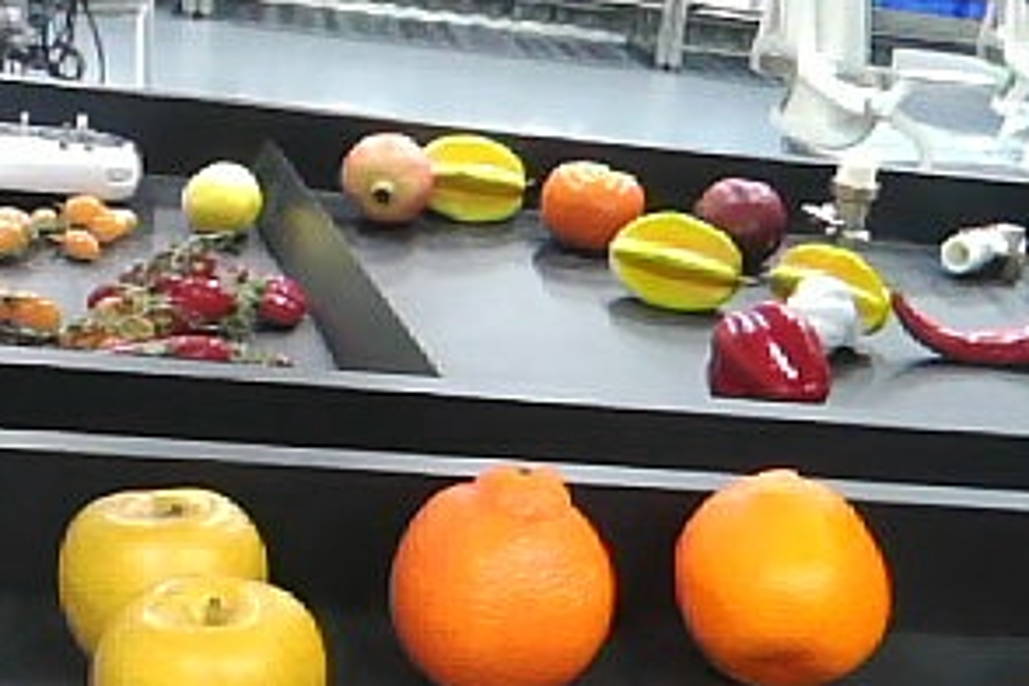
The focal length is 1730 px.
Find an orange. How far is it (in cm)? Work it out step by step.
Location: (782, 575)
Edge pixels: (732, 485), (829, 679)
Size in pixels = √((829 - 732)² + (679 - 485)²) = 217 px
Physical size ≈ 9.4 cm
Depth = focal length × physical size / size in pixels = 1730 × 9.4 / 217 = 74.9 cm
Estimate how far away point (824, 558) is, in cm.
73.7
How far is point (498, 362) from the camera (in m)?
1.150
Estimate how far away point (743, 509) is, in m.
0.750
